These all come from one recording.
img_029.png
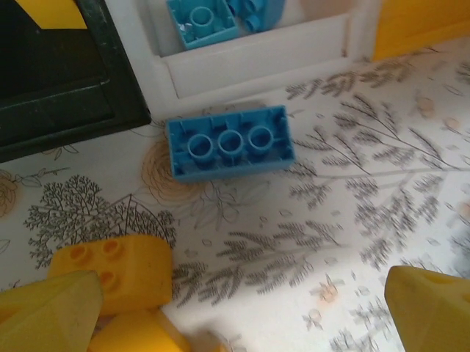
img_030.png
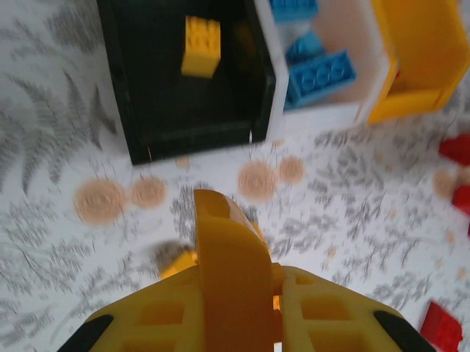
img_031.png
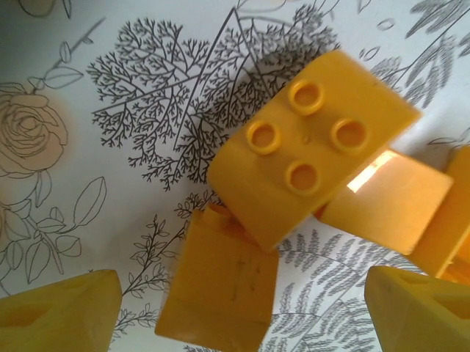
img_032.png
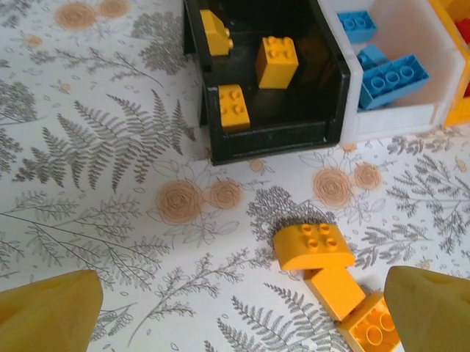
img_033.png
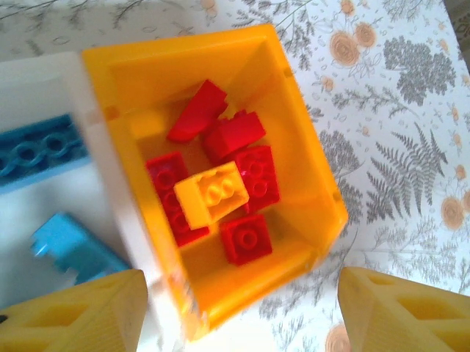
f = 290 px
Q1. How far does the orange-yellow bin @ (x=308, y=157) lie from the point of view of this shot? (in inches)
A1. I'd estimate 7.4 inches.

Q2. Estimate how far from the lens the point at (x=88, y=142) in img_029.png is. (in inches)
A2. I'd estimate 6.8 inches.

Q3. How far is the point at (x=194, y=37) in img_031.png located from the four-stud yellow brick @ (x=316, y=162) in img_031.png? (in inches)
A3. About 2.2 inches.

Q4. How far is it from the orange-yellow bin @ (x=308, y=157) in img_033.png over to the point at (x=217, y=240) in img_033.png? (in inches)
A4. About 3.9 inches apart.

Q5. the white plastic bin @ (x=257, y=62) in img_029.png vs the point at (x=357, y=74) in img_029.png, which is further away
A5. My answer is the point at (x=357, y=74) in img_029.png.

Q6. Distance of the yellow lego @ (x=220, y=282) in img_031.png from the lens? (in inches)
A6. Depth: 3.5 inches.

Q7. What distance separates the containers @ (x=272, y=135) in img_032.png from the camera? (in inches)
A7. It's about 9.6 inches away.

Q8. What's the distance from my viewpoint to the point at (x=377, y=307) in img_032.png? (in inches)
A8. Roughly 8.8 inches from the viewpoint.

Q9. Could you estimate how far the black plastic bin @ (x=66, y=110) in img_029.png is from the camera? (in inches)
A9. Maybe 5.3 inches.

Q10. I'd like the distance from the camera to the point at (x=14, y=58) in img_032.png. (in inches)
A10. Depth: 10.9 inches.

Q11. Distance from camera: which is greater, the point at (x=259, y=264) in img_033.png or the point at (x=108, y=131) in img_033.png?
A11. Probably the point at (x=259, y=264) in img_033.png.

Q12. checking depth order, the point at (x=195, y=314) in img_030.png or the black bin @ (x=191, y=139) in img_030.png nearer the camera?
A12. The point at (x=195, y=314) in img_030.png sits closer.

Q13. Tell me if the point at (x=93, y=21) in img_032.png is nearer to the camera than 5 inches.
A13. nope

